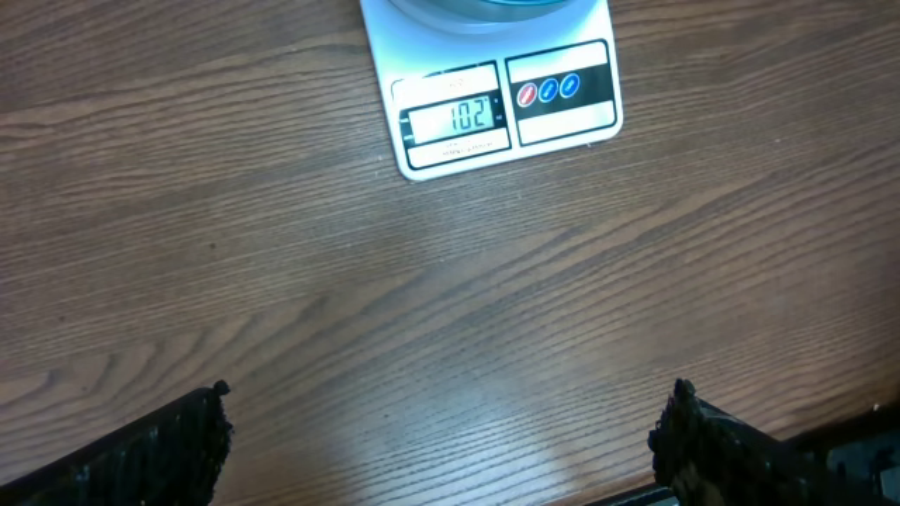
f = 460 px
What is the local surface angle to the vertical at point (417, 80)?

about 84°

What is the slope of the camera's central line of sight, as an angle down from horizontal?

about 83°

